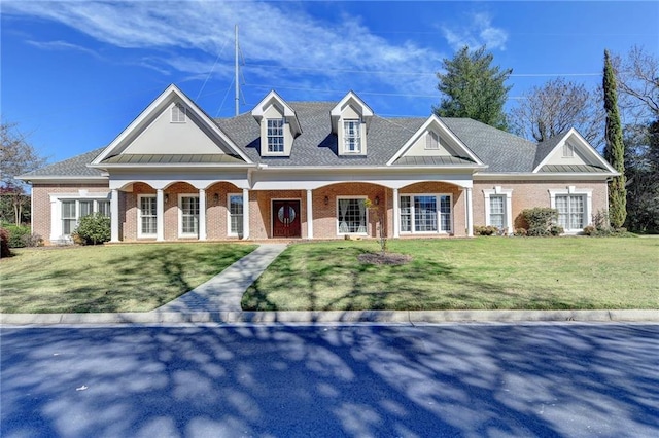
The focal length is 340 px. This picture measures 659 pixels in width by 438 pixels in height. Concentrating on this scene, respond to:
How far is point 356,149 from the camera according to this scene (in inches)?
677

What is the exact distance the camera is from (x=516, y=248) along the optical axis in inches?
516

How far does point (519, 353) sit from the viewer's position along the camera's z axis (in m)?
4.41

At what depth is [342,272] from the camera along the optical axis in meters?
8.95

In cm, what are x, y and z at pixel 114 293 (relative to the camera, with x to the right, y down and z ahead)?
(-474, 165, 751)

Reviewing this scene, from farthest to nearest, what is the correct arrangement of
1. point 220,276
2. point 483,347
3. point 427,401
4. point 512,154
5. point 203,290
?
point 512,154, point 220,276, point 203,290, point 483,347, point 427,401

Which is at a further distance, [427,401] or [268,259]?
[268,259]

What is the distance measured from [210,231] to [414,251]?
390 inches

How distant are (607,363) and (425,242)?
10.6 meters

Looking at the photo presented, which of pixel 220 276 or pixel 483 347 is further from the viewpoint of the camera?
pixel 220 276

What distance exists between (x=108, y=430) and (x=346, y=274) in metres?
6.43

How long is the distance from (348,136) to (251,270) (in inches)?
386

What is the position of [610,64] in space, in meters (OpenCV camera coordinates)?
(17.51, -9.67, 21.22)

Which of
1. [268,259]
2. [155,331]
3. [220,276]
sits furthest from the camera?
[268,259]

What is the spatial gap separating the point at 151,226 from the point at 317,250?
9.53 m

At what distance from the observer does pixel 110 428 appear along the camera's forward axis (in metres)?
2.85

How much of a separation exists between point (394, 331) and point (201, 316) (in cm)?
341

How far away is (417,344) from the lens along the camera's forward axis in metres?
4.73

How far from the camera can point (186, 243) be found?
48.2ft

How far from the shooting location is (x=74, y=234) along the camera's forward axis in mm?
16484

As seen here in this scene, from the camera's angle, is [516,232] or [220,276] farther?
[516,232]

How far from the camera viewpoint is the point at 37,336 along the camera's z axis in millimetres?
5258

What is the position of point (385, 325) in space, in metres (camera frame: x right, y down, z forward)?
(0.94, 1.79, 5.70)
